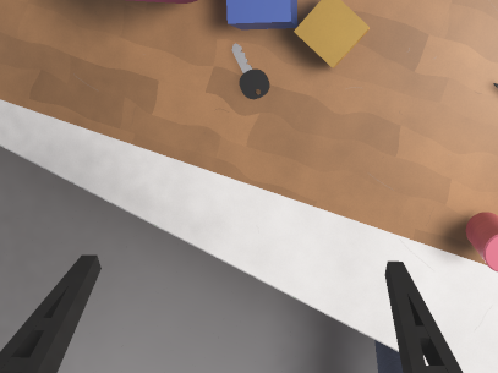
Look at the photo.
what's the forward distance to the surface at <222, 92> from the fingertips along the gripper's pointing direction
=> About 8.9 in.
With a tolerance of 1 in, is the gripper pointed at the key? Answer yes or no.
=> No.
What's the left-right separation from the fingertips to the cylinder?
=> 5.3 in right.
